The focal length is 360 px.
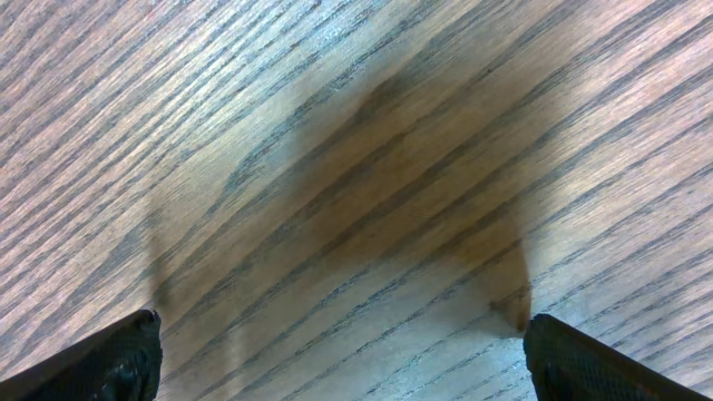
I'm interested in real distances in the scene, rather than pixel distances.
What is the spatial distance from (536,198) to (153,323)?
0.336 ft

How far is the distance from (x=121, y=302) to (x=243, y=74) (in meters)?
0.07

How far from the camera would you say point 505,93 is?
8.4 centimetres

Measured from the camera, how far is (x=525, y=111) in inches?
3.35

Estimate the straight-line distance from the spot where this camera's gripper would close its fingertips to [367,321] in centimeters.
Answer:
0.8

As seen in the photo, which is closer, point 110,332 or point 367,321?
point 110,332

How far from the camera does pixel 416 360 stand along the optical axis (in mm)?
104

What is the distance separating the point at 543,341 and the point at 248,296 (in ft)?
0.25

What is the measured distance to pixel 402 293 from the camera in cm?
9.9

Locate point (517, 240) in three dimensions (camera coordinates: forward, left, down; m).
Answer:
(0.093, -0.042, 0.011)

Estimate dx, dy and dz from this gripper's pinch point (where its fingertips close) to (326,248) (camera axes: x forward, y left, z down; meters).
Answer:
(0.002, 0.007, -0.022)

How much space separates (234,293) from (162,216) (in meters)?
0.03

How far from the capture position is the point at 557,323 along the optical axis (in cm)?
8.5

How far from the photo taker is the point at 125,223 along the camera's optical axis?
99 mm

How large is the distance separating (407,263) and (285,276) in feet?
0.11

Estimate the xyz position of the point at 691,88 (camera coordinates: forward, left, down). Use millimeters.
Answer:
(82, -77, -25)

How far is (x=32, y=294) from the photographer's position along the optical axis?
10.6cm

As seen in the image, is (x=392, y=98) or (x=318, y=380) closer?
(x=392, y=98)

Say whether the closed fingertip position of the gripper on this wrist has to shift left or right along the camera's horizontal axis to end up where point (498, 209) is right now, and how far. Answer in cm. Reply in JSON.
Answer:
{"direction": "right", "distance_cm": 3.7}

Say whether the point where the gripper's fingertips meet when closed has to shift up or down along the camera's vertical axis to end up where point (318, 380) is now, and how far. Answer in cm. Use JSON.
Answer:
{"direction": "down", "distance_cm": 1.9}

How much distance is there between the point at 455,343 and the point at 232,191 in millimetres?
74

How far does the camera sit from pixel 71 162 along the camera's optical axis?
0.10 m

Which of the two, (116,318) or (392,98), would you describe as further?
(116,318)

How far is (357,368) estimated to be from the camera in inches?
4.15

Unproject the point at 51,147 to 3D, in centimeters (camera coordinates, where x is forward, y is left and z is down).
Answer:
(9.5, 8.0, -1.4)
